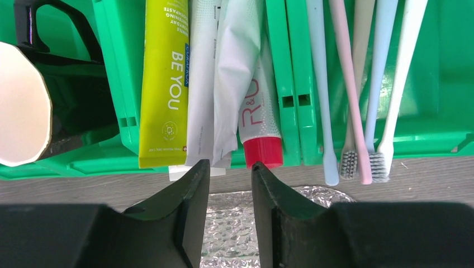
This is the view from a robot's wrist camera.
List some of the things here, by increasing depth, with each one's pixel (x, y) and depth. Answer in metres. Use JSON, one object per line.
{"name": "white toothpaste tube", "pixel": [238, 39], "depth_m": 0.160}
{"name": "toothbrush", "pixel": [354, 107], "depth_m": 0.161}
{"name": "toothbrush", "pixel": [396, 91], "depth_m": 0.162}
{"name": "white toothpaste tube", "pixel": [260, 134], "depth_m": 0.164}
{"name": "green plastic organizer", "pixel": [121, 24], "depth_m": 0.165}
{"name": "toothbrush", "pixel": [385, 12], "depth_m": 0.167}
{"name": "toothbrush", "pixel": [359, 54], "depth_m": 0.169}
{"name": "toothbrush", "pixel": [326, 107], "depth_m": 0.170}
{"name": "white toothpaste tube", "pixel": [204, 13], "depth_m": 0.180}
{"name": "black mug", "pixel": [84, 112], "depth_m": 0.182}
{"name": "green plastic organizer", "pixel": [437, 106], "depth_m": 0.188}
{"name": "green plastic organizer", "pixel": [109, 157], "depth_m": 0.238}

